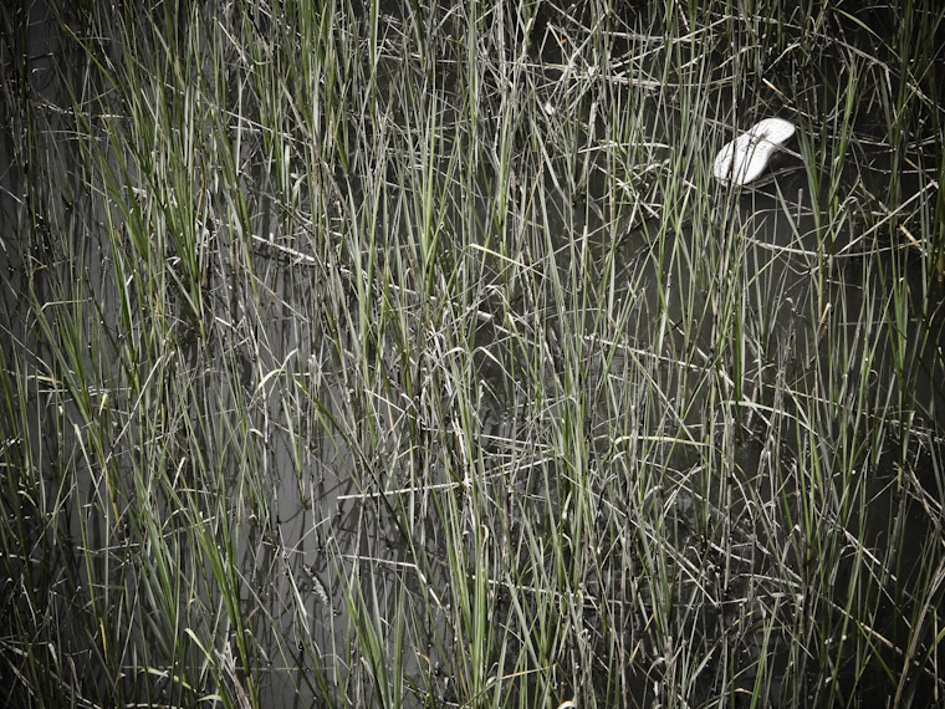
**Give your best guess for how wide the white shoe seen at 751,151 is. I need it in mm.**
Probably around 109 mm.

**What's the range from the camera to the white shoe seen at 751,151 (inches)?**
Close to 99.4 in.

